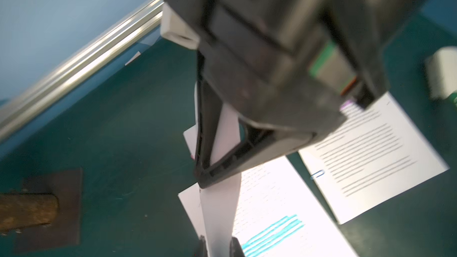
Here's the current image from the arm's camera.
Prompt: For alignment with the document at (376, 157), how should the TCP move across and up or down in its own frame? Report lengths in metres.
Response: Right: 0.294 m, down: 0.068 m

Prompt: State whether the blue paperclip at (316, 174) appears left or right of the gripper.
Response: Right

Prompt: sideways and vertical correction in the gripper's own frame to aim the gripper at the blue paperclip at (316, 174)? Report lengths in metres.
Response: Right: 0.185 m, down: 0.096 m

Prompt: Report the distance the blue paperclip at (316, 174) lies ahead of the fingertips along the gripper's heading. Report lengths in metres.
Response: 0.195 m

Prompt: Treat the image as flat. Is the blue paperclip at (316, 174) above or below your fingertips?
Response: Above

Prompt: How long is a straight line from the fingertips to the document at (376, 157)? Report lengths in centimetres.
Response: 36.5 cm

